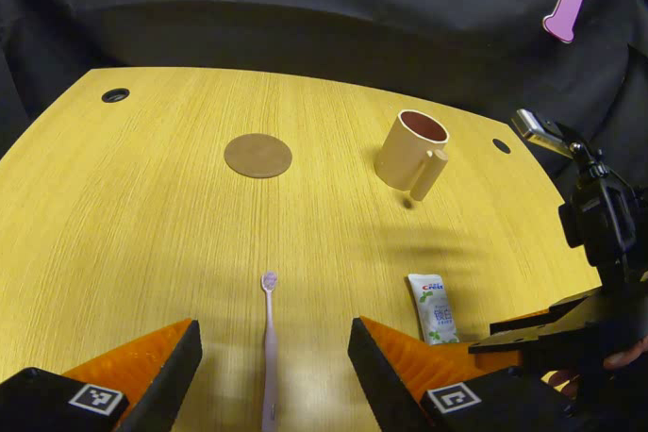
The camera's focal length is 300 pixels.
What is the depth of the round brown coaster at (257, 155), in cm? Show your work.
Actual size ≈ 9.3 cm
Edge pixels: (224, 156), (292, 156)
Size in the image = 292 - 224 = 68 px
Depth = focal length * actual size / size in the image = 300 * 9.3 / 68 = 41.0 cm
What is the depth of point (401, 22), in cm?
46.4
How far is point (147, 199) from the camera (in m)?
0.324
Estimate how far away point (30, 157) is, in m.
0.341
